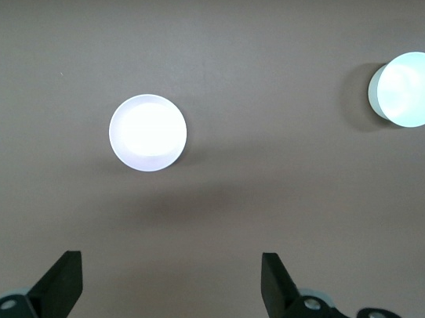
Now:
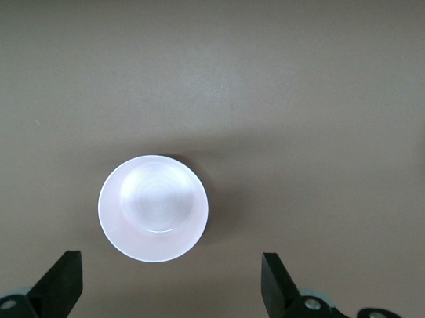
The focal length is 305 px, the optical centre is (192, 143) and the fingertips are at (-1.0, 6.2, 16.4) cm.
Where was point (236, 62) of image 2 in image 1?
[206, 34]
